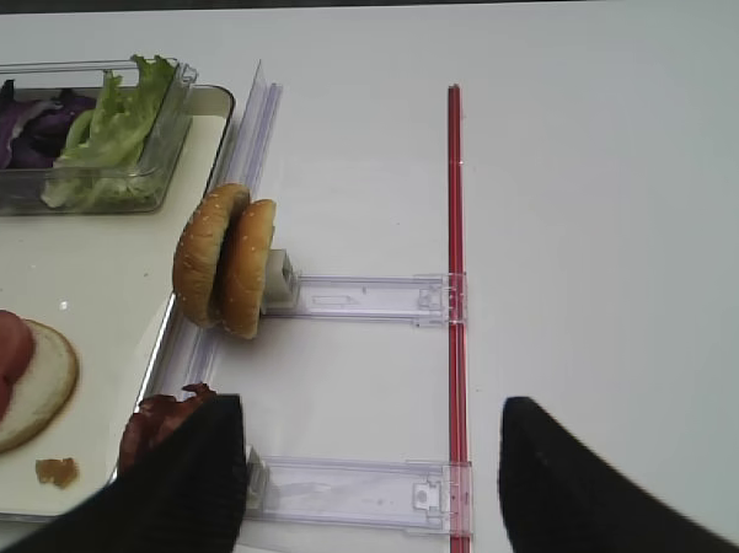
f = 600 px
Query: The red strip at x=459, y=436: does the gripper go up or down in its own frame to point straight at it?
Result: down
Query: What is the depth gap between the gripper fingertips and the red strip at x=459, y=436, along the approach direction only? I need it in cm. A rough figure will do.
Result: 19 cm
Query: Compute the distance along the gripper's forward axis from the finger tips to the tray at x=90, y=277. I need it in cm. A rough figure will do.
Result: 31 cm
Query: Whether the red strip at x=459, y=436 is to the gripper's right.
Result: yes
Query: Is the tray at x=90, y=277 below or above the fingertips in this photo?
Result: above
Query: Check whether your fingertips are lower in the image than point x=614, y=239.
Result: yes
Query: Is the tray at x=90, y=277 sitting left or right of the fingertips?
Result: left
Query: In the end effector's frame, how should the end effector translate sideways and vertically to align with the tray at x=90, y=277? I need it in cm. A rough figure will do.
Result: left: 20 cm and down: 9 cm
